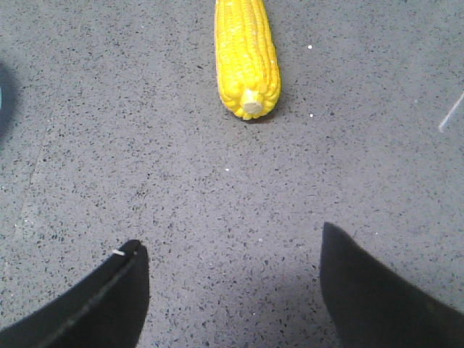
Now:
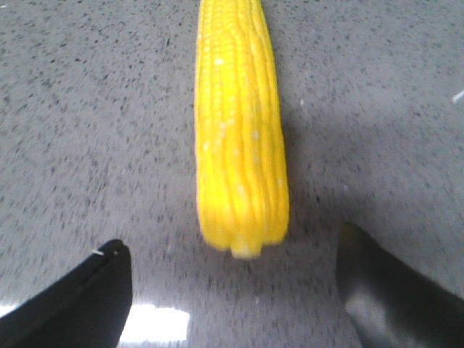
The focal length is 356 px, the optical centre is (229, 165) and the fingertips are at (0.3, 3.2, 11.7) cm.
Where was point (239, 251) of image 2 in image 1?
[246, 100]
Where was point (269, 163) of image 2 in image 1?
[265, 50]
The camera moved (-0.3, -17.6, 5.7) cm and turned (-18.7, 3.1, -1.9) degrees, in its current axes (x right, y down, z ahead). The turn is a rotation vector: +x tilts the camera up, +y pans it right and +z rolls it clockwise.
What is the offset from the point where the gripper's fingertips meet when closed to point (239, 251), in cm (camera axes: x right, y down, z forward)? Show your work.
Same point in image 1: (246, 100)
Lens distortion: small
Corrected for the turn = (246, 100) rotated by (18.7, -3.1, 1.9) degrees = (232, -32)
Disparity in y = -32 - 251 = -283 px
Pixels from centre = -32 - 165 = -197 px
Depth = (focal length · move down - pixels from centre · move ahead) / disparity = (356 · (-17.6) - (-197) · 5.7) / (-283) = (-6265.6 - (-1122.9)) / (-283) = -5142.7 / (-283) = 18.2 cm
Right of the camera = (x - centre x) · depth / focal length = (239 - 229) · 18.2 / 356 = 0.5 cm
Down from the camera = (y - centre y) · depth / focal length = (251 - 165) · 18.2 / 356 = 4.4 cm
From the fingertips = (right, down, depth) - fingertips = (0.5, 4.4, 18.2) - (0.3, 3.2, 11.7) = (0.2, 1.2, 6.5) cm
Is that point where the fingertips would close? no
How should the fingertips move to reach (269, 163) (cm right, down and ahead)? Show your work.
Same point in image 1: (265, 50)
Lens distortion: small
Corrected for the turn = (265, 50) rotated by (18.7, -3.1, 1.9) degrees = (257, -97)
Disparity in y = -97 - 163 = -260 px
Pixels from centre = -97 - 165 = -262 px
Depth = (focal length · move down - pixels from centre · move ahead) / disparity = (356 · (-17.6) - (-262) · 5.7) / (-260) = (-6265.6 - (-1493.4)) / (-260) = -4772.2 / (-260) = 18.4 cm
Right of the camera = (x - centre x) · depth / focal length = (269 - 229) · 18.4 / 356 = 2.1 cm
Down from the camera = (y - centre y) · depth / focal length = (163 - 165) · 18.4 / 356 = -0.1 cm
From the fingertips = (right, down, depth) - fingertips = (2.1, -0.1, 18.4) - (0.3, 3.2, 11.7) = (1.8, -3.3, 6.7) cm
Is that point where the fingertips would close? no
